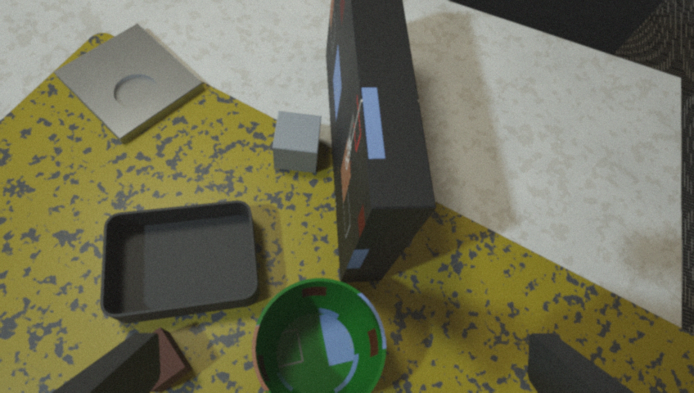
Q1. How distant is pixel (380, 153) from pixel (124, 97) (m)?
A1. 0.243 m.

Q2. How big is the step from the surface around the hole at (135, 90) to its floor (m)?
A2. 0.004 m.

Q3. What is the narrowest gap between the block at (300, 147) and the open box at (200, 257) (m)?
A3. 0.042 m.

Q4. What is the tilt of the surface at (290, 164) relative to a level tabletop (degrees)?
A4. 90°.

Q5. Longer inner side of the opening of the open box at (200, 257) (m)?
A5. 0.088 m.

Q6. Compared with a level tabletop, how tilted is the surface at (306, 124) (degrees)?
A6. 0°.

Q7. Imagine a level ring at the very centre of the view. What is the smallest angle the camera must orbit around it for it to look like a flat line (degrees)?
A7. 65°.

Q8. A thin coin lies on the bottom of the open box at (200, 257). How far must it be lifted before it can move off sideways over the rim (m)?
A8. 0.023 m.

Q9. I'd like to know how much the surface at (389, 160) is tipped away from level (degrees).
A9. 0°.

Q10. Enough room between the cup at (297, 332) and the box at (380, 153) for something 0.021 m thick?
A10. No.

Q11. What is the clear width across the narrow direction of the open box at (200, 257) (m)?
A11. 0.063 m.

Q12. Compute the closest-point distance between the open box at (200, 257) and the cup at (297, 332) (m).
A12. 0.018 m.

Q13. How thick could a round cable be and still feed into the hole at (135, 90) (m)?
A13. 0.032 m.

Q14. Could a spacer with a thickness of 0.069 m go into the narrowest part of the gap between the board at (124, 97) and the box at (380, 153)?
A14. Yes.

